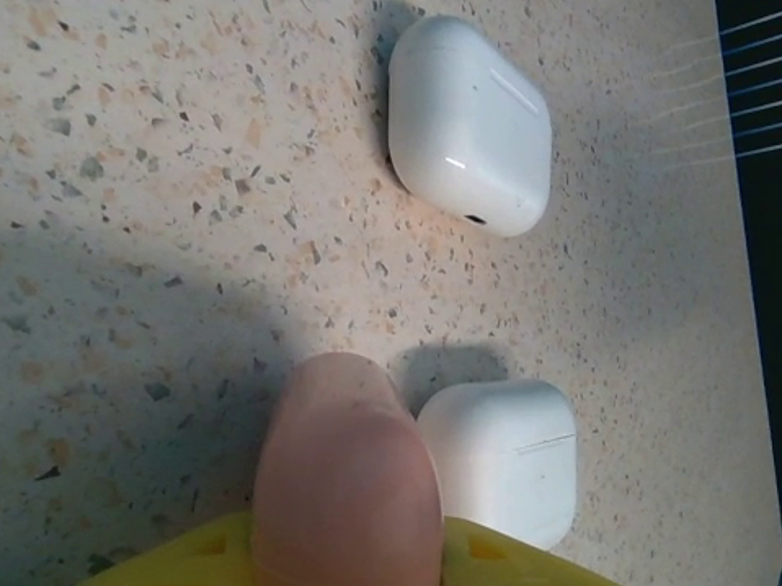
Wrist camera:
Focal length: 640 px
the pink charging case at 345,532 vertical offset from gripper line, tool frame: Up by 2.4 cm.
